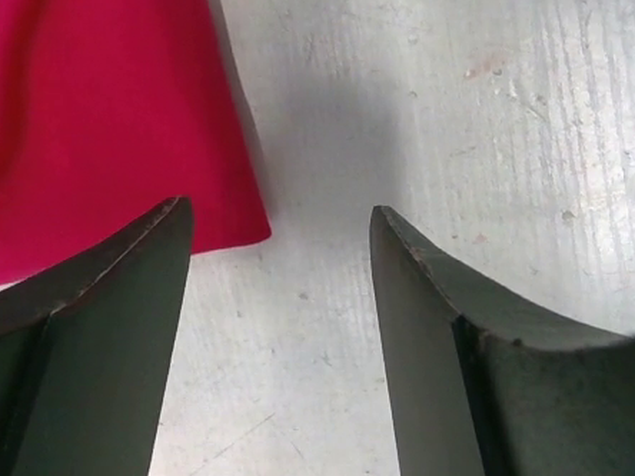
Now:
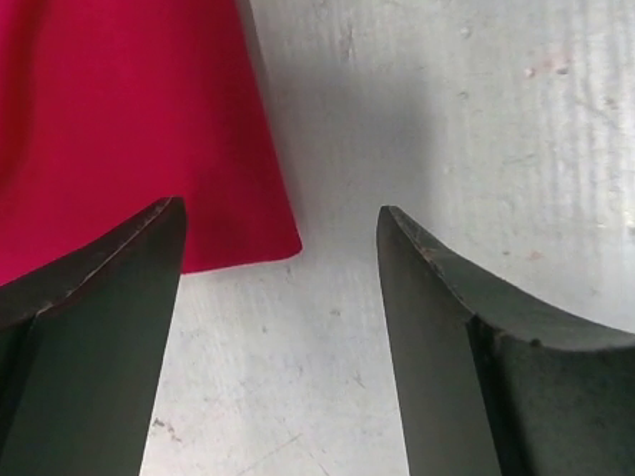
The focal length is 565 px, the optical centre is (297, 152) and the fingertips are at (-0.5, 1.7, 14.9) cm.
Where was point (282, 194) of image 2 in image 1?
[254, 187]
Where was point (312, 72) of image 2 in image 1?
[279, 76]
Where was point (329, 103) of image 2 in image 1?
[295, 104]
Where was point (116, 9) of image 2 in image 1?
[106, 22]
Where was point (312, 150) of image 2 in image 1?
[280, 147]
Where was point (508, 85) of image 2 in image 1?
[451, 85]
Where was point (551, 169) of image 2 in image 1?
[491, 159]
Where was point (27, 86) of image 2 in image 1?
[27, 91]
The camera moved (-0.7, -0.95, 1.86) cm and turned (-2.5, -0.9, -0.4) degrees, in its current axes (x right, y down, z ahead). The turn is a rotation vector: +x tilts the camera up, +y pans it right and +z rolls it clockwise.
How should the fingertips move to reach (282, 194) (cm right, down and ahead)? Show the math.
Same point in image 1: (254, 187)
Lens distortion: small
Without the rotation = (254, 187) rotated by (2.5, 0.9, 0.4) degrees = (263, 162)
Parallax in y = 162 − 194 = -32 px
Pixels from centre = 162 − 152 = 10 px
Depth = (focal length × move down − pixels from centre × move ahead) / parallax = (565 × (-0.95) − 10 × 1.86) / (-32) = (-536.75 − 18.6) / (-32) = -555.35 / (-32) = 17.4 cm
Right of the camera = (x − centre x) × depth / focal length = (282 − 297) × 17.4 / 565 = -0.5 cm
Down from the camera = (y − centre y) × depth / focal length = (194 − 152) × 17.4 / 565 = 1.3 cm
Offset = (right, down, depth) − fingertips = (-0.5, 1.3, 17.4) − (-0.5, 1.7, 14.9) = (0.0, -0.4, 2.5) cm
Between the fingers? no
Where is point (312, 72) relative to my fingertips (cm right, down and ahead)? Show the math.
Same point in image 1: (279, 76)
Lens distortion: small
Without the rotation = (279, 76) rotated by (2.5, 0.9, 0.4) degrees = (288, 51)
Parallax in x = 288 − 312 = -24 px
Pixels from centre = 288 − 297 = -9 px
Depth = (focal length × move right − pixels from centre × move ahead) / parallax = (565 × (-0.7) − (-9) × 1.86) / (-24) = (-395.5 − (-16.74)) / (-24) = -378.76 / (-24) = 15.8 cm
Right of the camera = (x − centre x) × depth / focal length = (312 − 297) × 15.8 / 565 = 0.4 cm
Down from the camera = (y − centre y) × depth / focal length = (72 − 152) × 15.8 / 565 = -2.2 cm
Offset = (right, down, depth) − fingertips = (0.4, -2.2, 15.8) − (-0.5, 1.7, 14.9) = (0.9, -3.9, 0.9) cm
Between the fingers? no
